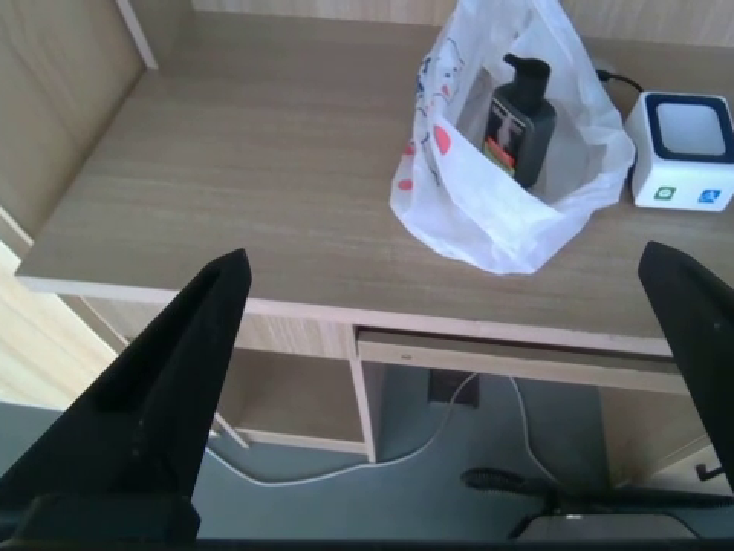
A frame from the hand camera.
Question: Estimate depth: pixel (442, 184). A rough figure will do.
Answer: 0.47m.

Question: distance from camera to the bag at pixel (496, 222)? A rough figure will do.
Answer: 0.42m.

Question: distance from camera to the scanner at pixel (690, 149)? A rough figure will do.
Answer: 0.48m.

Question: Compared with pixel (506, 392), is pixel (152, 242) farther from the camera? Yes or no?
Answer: No.

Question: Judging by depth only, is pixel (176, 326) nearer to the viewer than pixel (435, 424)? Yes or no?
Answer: Yes.

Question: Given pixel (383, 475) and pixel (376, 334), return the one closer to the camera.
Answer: Pixel (376, 334).

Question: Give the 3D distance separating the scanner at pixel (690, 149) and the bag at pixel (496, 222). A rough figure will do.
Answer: 0.23m.

